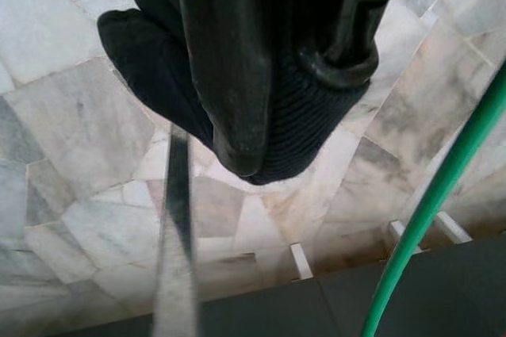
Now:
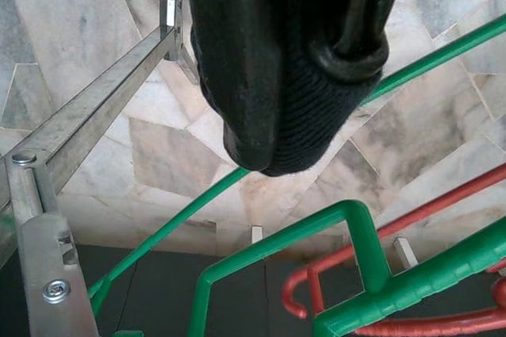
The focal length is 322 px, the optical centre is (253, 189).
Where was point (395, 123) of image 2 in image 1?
[404, 107]
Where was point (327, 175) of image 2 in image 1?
[350, 176]
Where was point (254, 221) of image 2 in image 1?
[291, 240]
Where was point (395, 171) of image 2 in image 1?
[416, 152]
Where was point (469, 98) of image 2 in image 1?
[472, 61]
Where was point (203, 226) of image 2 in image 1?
[242, 259]
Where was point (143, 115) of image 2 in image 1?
[159, 174]
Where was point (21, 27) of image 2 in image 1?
[23, 130]
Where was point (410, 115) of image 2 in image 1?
[417, 95]
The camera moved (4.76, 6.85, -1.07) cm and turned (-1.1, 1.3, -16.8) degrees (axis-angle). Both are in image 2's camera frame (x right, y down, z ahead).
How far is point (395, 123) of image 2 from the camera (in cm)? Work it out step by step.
In image 1: (404, 107)
Lens distortion: small
With the camera's turn undone = (404, 107) rotated by (1.1, -1.3, 16.8) degrees = (414, 147)
Parallax in y = 147 - 123 = 24 px
Pixels from centre = 147 - 189 = -42 px
Depth = (focal length × move down - pixels from centre × move ahead) / parallax = (322 × 6.85 - (-42) × (-1.07)) / 24 = (2205.7 - 44.94) / 24 = 2160.76 / 24 = 90.0 cm
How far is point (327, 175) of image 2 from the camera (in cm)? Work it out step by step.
In image 1: (350, 176)
Lens distortion: small
With the camera's turn undone = (350, 176) rotated by (1.1, -1.3, 16.8) degrees = (343, 197)
Parallax in y = 197 - 175 = 22 px
Pixels from centre = 197 - 189 = 8 px
Depth = (focal length × move down - pixels from centre × move ahead) / parallax = (322 × 6.85 - 8 × (-1.07)) / 22 = (2205.7 - (-8.56)) / 22 = 2214.26 / 22 = 100.6 cm
